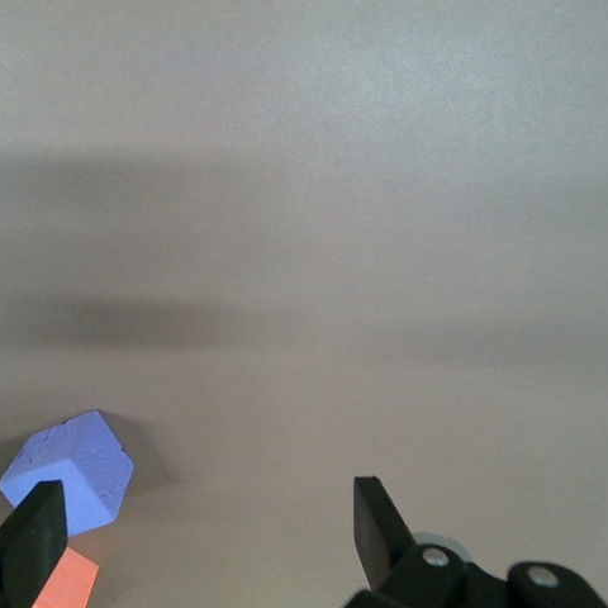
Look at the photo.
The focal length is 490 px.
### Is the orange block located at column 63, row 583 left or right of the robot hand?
left

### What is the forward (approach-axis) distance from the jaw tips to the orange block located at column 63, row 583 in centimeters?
20.8

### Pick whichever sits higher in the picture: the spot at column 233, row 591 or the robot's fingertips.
the robot's fingertips

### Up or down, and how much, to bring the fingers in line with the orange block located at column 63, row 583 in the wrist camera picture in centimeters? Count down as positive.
+18.9

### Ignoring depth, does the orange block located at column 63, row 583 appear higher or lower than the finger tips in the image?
lower

